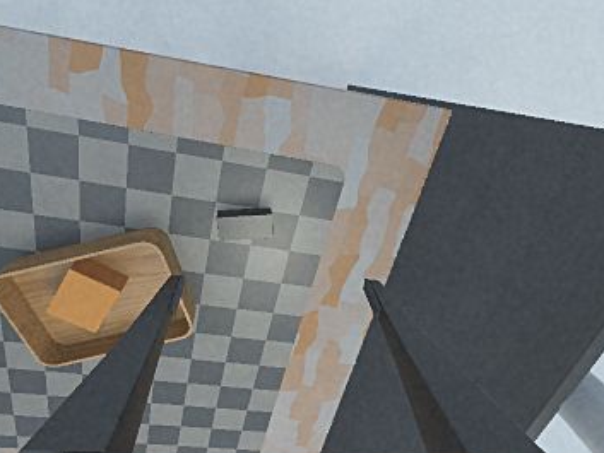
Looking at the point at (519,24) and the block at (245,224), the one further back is the point at (519,24).
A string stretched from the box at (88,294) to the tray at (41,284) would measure 78 mm.
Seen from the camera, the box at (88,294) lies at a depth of 352 mm.
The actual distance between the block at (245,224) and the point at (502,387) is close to 385 mm.
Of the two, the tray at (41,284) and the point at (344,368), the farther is the point at (344,368).
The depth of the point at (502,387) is 459 mm.
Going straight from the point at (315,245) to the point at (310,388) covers 264 mm.
